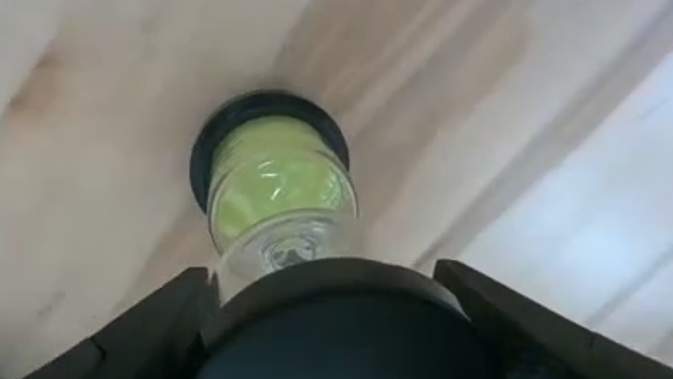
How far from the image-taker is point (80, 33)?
13.9cm

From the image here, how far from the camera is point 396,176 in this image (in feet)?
0.61

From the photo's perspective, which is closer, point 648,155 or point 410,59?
point 410,59

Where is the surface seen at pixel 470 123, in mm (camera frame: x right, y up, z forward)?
(42, 21, 183)

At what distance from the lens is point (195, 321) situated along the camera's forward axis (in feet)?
0.28

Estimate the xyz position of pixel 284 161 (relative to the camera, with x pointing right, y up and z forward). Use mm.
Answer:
(-13, 7, 133)

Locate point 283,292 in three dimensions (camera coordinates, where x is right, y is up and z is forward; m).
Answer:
(-0.007, -0.014, 0.073)

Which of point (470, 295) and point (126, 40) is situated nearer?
point (470, 295)

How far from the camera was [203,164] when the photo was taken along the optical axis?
156 millimetres

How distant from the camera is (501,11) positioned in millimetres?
169

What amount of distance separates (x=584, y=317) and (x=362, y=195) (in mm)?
119

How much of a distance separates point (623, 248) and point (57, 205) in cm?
20.6

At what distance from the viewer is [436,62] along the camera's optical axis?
171 millimetres

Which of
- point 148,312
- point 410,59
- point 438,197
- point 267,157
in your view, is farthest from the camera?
point 438,197

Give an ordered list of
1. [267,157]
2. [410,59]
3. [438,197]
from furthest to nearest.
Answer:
1. [438,197]
2. [410,59]
3. [267,157]

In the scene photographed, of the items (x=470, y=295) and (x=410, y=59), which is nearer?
(x=470, y=295)

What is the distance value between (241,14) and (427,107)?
0.06m

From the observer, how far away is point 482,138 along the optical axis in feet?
0.61

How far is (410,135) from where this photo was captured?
179 millimetres

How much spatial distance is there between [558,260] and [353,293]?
6.65 inches

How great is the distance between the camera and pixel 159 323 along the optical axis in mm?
76

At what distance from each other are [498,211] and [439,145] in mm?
37

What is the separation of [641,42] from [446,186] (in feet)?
0.25
